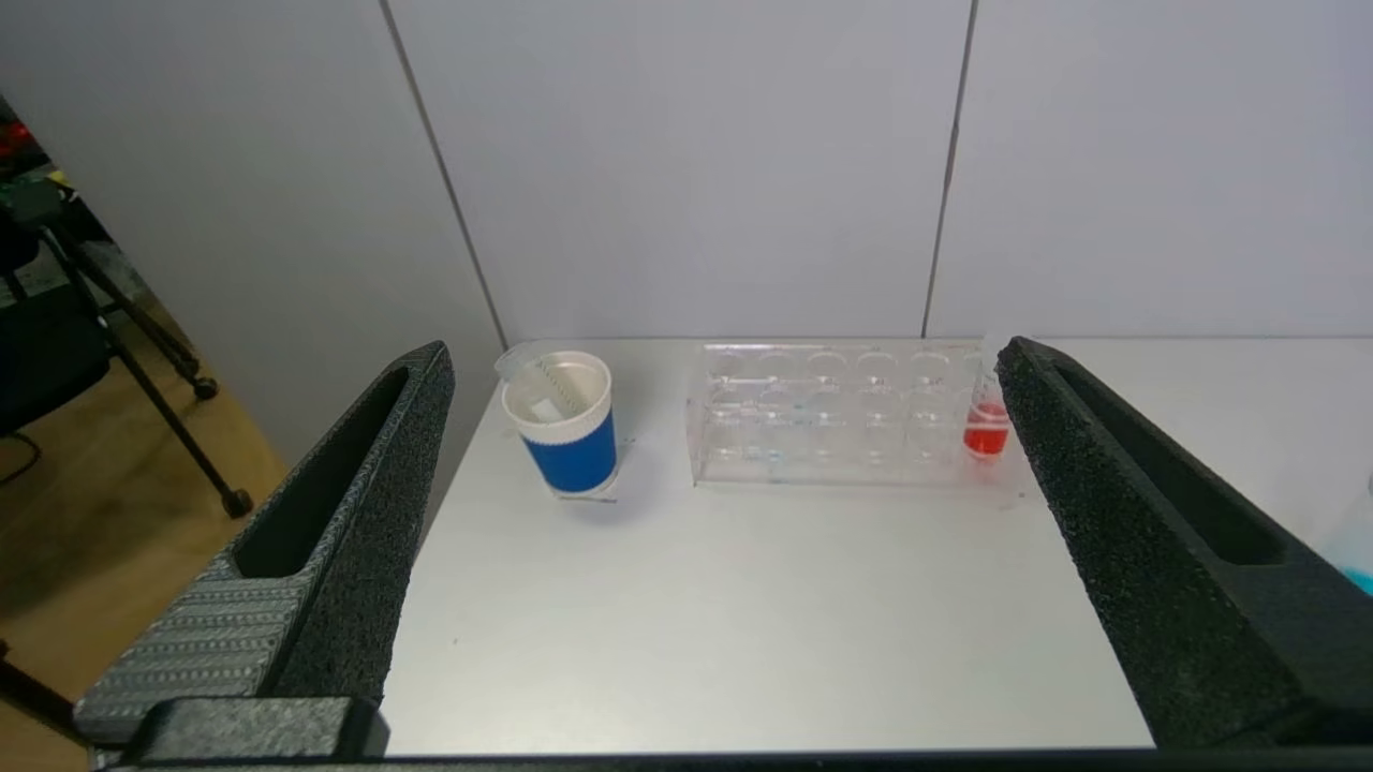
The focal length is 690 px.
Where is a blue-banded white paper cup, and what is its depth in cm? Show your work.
Location: (570, 443)
Endpoints: (516, 426), (611, 419)
Apparent size = sqrt((611 - 516)^2 + (426 - 419)^2) = 95 px
Physical size ≈ 6.8 cm
Depth = focal length * physical size / apparent size = 690 * 6.8 / 95 = 49.4 cm
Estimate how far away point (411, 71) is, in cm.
54.6
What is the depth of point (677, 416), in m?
0.622
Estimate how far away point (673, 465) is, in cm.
57.6
